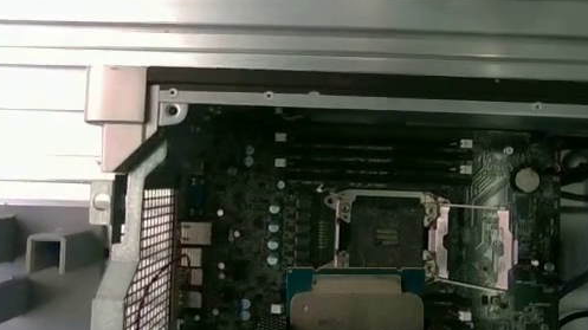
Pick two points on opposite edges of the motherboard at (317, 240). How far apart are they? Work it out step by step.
Actual size ~ 30.2 cm
Opposite edges: (180, 231), (557, 257)
Size in the image = sqrt((557 - 180)**2 + (257 - 231)**2) = 378 px
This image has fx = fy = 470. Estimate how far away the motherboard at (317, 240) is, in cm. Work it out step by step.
Depth = focal length * actual size / size in the image = 470 * 30.2 / 378 = 37.6 cm
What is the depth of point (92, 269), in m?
0.399
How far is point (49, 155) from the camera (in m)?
0.410
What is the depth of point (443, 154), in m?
0.384
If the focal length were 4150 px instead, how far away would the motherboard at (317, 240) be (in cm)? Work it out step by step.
Depth = focal length * actual size / size in the image = 4150 * 30.2 / 378 = 331.6 cm
